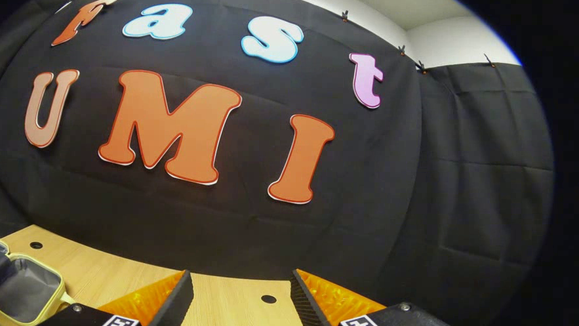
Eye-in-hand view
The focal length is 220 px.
Input: how far is the table seen at (238, 295) from the spot at pixel (305, 310) in real life
[cm]
Output: 60.2 cm
Input: Of the table seen at (238, 295) and the spot at pixel (353, 57), which sits deeper in the scene?
Output: The spot at pixel (353, 57)
Input: Find the distance between the spot at pixel (187, 195) and the camera. [cm]
Output: 52.5 cm
Input: How far away does the spot at pixel (248, 69) sit from the point where this was shot? [cm]
Output: 56.3 cm
